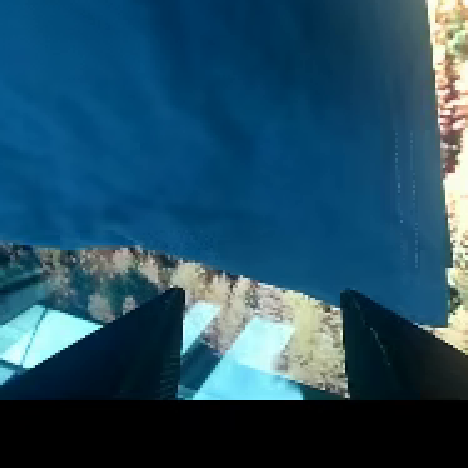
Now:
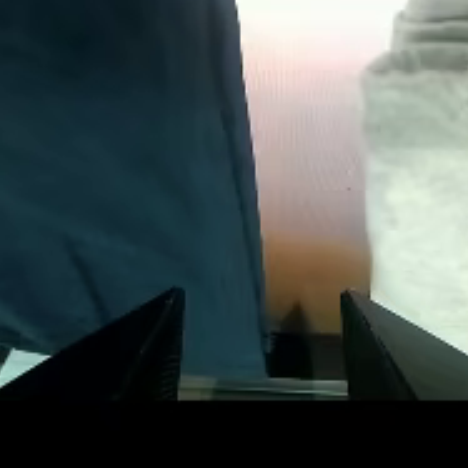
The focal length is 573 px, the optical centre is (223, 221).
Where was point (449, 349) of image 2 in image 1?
on the gripper
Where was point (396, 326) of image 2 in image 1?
on the gripper
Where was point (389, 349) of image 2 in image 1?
on the gripper
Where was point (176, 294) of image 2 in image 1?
on the gripper
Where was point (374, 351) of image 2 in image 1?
on the gripper
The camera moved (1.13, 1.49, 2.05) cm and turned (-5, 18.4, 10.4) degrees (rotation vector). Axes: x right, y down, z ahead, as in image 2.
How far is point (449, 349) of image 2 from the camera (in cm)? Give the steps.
Same point in image 1: it moves with the camera, so can't triangulate
Depth by eye ≈ 12.1 cm
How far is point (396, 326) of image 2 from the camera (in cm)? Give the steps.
Same point in image 1: it moves with the camera, so can't triangulate
Depth by eye ≈ 13.4 cm
